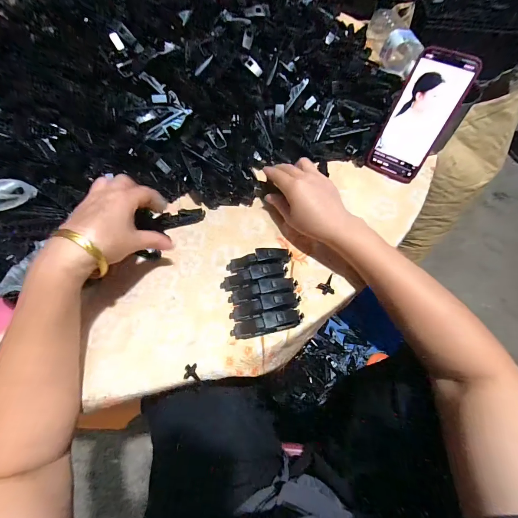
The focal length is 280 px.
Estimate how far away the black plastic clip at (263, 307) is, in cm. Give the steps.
Edge pixels: (229, 314), (297, 297)
Physical size across the line of sight ≈ 8.1 cm
Size in the image = sqrt((297 - 229)^2 + (314 - 297)^2) = 70 px
Distance = focal length * physical size / size in the image = 280 * 8.1 / 70 = 32.4 cm
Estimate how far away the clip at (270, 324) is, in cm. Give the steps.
Edge pixels: (230, 332), (302, 315)
Physical size across the line of sight ≈ 8.4 cm
Size in the image = sqrt((302 - 230)^2 + (332 - 315)^2) = 74 px
Distance = focal length * physical size / size in the image = 280 * 8.4 / 74 = 31.8 cm
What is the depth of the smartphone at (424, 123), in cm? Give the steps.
Edge pixels: (458, 51), (390, 179)
Physical size across the line of sight ≈ 20.2 cm
Size in the image = sqrt((458 - 390)^2 + (179 - 51)^2) = 145 px
Distance = focal length * physical size / size in the image = 280 * 20.2 / 145 = 39.0 cm
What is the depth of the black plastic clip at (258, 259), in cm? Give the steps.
Edge pixels: (226, 266), (290, 254)
Physical size across the line of sight ≈ 8.2 cm
Size in the image = sqrt((290 - 226)^2 + (266 - 254)^2) = 65 px
Distance = focal length * physical size / size in the image = 280 * 8.2 / 65 = 35.3 cm
